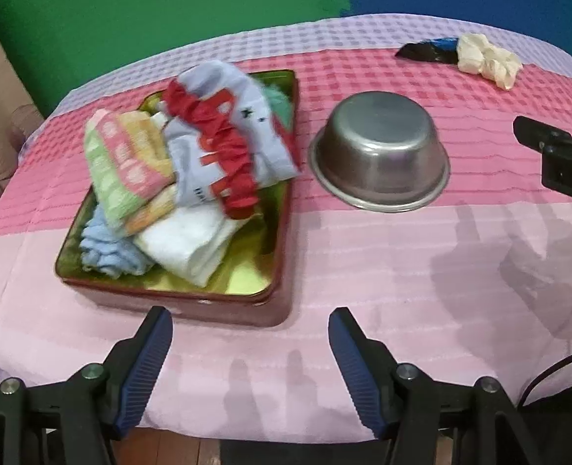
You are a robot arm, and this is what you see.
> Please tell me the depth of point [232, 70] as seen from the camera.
18.8 cm
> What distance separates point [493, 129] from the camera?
26.1 cm
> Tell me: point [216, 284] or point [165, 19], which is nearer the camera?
point [216, 284]
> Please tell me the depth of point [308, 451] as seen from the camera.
15.0 cm
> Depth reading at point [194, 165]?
19.0 cm
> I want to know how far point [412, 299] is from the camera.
19.3 cm
